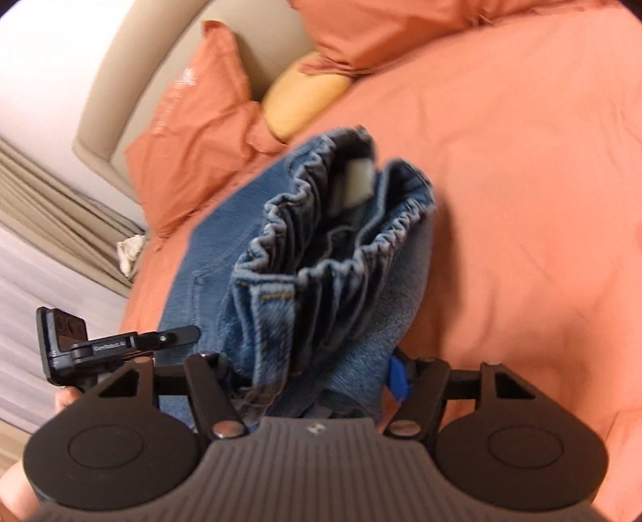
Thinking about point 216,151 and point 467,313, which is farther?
point 216,151

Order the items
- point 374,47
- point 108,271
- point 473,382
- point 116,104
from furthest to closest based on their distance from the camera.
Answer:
point 108,271 → point 116,104 → point 374,47 → point 473,382

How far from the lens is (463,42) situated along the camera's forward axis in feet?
1.027

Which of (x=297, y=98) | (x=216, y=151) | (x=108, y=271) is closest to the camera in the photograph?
(x=297, y=98)

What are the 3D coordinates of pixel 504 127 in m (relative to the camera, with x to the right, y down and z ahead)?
(0.172, -0.134, 0.218)

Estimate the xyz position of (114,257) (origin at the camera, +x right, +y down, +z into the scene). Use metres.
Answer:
(-1.180, -0.069, 1.386)

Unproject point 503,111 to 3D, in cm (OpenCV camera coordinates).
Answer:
(18.1, -15.8, 22.4)

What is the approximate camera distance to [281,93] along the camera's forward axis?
0.543 m

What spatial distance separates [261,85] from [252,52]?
99 mm

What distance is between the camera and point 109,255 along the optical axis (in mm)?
1368

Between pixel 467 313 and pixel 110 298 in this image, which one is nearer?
pixel 467 313

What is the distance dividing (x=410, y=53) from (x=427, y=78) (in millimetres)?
113

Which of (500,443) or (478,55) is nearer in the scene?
(500,443)

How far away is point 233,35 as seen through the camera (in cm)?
53.9

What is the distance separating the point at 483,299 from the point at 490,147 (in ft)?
0.472

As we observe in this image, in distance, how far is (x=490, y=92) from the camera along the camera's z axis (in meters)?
0.246

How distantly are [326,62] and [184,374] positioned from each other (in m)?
0.570

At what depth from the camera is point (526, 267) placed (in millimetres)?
166

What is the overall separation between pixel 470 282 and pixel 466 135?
0.157 metres

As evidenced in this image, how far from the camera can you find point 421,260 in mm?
138

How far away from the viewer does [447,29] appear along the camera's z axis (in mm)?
323

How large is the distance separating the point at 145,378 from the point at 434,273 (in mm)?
201

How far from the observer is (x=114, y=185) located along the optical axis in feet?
3.485
